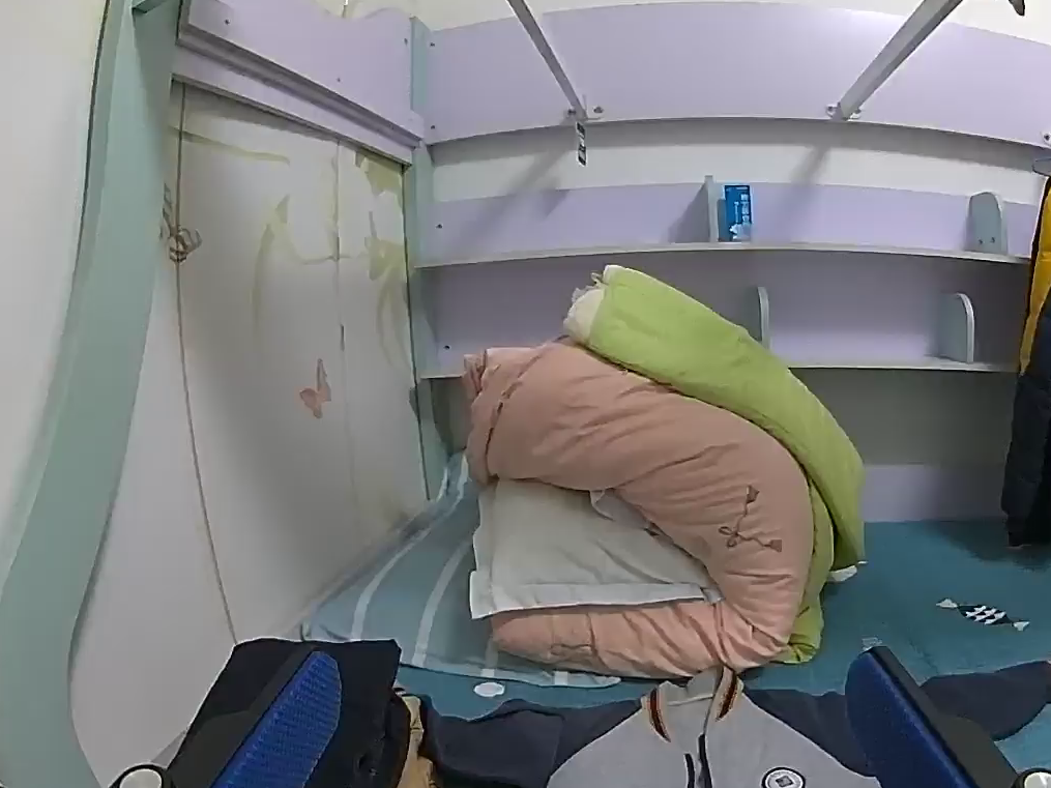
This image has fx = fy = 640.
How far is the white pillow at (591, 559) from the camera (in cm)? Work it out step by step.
True size ≈ 15.8 cm
Endpoints: (586, 493), (595, 603)
Size in pixels = √((595 − 586)² + (603 − 493)²) = 110 px
Distance from the camera = focal length × true size ÷ size in pixels = 640 × 15.8 ÷ 110 = 91.9 cm
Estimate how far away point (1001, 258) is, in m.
1.04
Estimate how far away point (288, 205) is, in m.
0.83
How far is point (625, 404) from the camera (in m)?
0.85
